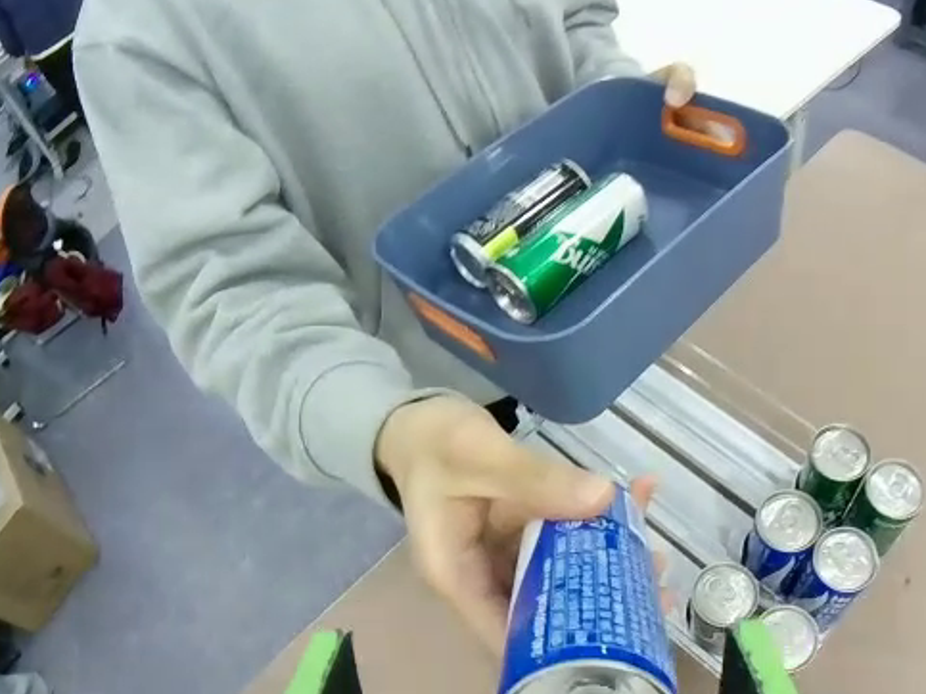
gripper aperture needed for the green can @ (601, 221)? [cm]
Approx. 5.0 cm
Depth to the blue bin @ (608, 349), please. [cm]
Approx. 41.5 cm
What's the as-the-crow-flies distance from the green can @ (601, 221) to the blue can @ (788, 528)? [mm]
Approx. 269 mm
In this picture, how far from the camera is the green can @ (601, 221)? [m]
Approx. 0.479 m
